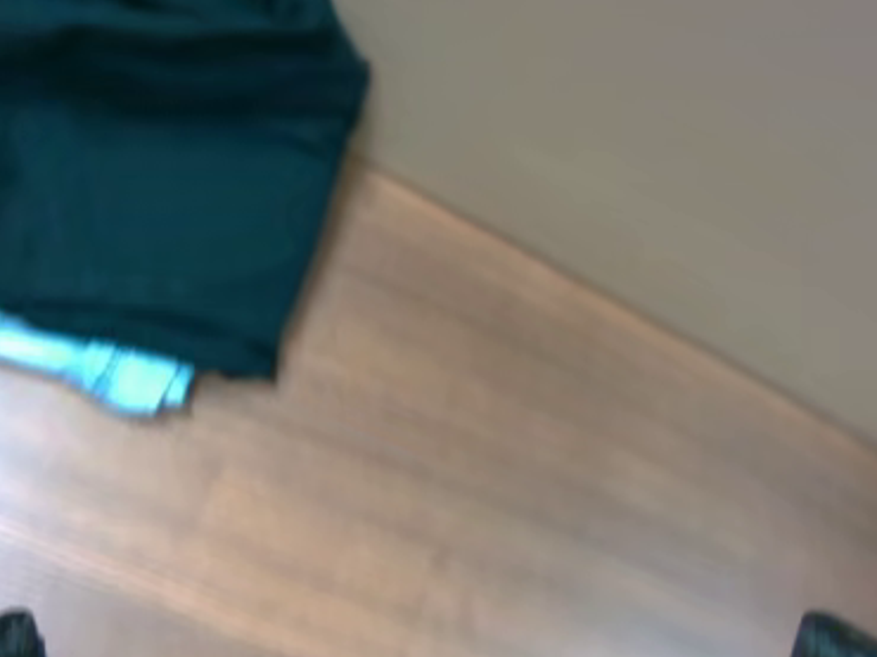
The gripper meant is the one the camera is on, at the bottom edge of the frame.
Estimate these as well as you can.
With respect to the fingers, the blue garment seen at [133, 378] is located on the left.
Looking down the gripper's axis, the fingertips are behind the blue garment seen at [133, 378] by 14.1in.
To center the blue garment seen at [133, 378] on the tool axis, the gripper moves 7.1in left and 5.5in down.
